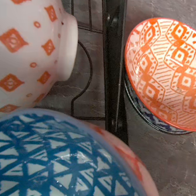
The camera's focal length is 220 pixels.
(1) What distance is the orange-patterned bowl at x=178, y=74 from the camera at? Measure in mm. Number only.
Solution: 250
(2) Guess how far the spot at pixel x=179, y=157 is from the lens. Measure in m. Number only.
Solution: 0.256
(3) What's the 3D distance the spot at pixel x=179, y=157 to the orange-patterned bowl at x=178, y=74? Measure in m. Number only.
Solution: 0.098
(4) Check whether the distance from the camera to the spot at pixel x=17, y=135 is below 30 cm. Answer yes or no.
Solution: yes
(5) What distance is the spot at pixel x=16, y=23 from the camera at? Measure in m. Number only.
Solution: 0.131
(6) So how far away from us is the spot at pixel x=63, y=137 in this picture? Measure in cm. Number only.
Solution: 13.4
